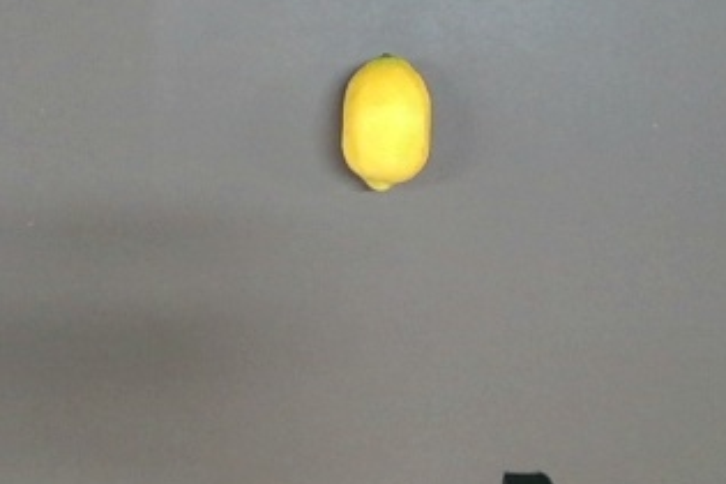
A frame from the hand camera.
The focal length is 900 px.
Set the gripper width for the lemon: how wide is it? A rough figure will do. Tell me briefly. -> About 57mm, judging by the image.
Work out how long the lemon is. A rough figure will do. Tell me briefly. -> 92mm or so.
